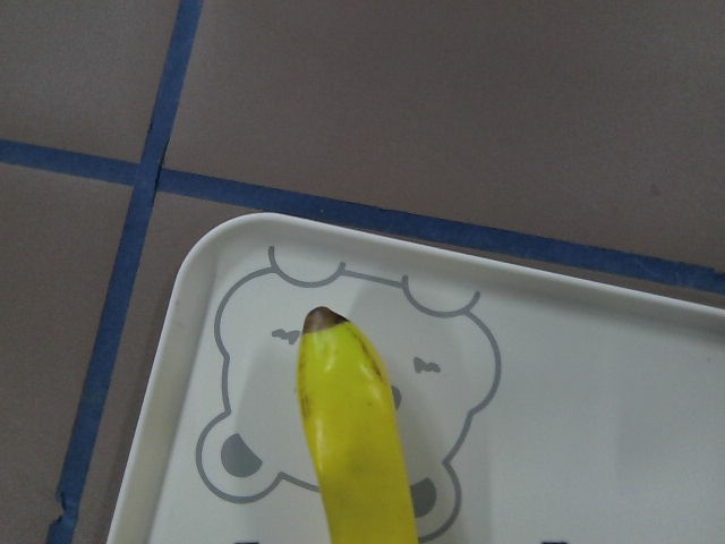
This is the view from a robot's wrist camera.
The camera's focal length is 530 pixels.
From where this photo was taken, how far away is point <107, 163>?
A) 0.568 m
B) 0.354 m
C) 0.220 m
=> C)
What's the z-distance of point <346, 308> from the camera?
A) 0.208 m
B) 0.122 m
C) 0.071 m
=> A)
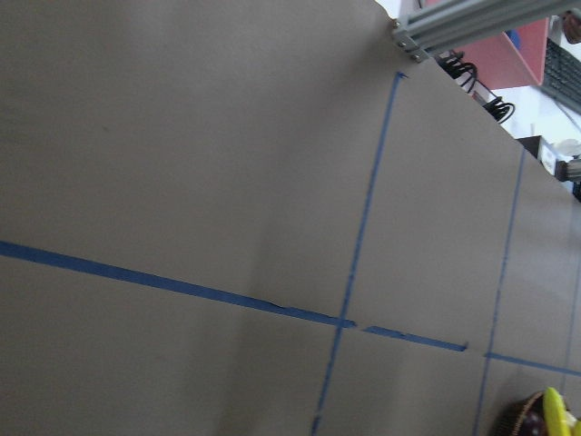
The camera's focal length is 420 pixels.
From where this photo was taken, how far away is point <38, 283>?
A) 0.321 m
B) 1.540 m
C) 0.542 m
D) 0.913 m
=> A)
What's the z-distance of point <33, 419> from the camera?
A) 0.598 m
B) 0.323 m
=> B)
